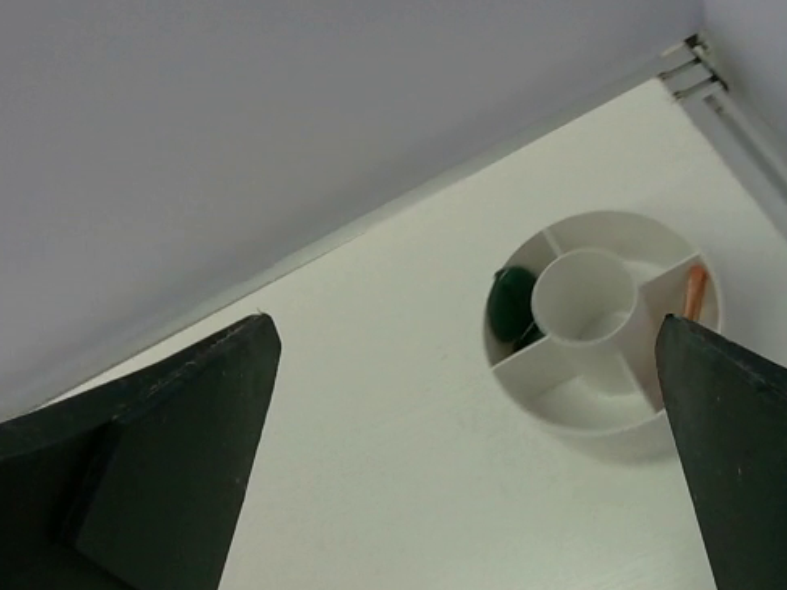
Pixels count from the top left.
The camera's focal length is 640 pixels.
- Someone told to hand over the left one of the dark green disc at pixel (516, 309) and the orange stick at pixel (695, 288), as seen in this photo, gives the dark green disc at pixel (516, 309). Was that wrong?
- no
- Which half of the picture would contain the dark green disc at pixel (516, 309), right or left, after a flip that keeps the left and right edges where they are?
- right
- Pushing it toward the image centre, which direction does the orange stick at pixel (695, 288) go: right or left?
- left
